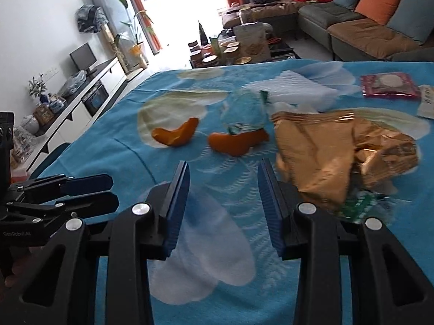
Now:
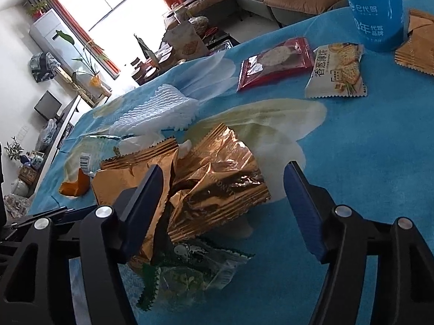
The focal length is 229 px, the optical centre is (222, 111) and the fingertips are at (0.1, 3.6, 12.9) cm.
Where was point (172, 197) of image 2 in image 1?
[358, 153]
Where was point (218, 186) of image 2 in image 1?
[398, 148]
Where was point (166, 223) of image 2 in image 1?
[358, 171]
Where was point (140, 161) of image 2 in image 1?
[310, 123]
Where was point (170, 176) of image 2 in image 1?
[352, 137]
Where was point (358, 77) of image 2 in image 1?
out of view
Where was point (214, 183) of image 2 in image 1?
[396, 145]
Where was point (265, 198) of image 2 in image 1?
[413, 165]
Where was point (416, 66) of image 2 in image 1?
out of view
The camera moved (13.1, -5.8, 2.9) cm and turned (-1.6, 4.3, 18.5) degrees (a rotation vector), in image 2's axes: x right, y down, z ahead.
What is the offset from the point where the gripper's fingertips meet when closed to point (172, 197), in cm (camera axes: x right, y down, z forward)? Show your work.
Same point in image 1: (358, 153)
Lens distortion: too large to triangulate
Depth by eye ~ 13.1 cm
Right of the camera ~ -3.1 cm
Down from the camera ~ 5.3 cm
Offset = (right, down, depth) - fingertips = (-3.1, 5.3, 13.1) - (0.1, 3.6, 12.9) = (-3.2, 1.7, 0.2) cm
Would closing now pinch that exact spot? maybe
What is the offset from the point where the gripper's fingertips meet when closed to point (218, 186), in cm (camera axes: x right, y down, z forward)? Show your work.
Same point in image 1: (398, 148)
Lens distortion: too large to triangulate
Depth by eye ~ 12.4 cm
Right of the camera ~ -0.2 cm
Down from the camera ~ 4.3 cm
Offset = (right, down, depth) - fingertips = (-0.2, 4.3, 12.4) - (0.1, 3.6, 12.9) = (-0.3, 0.7, -0.5) cm
Would closing now pinch that exact spot? yes
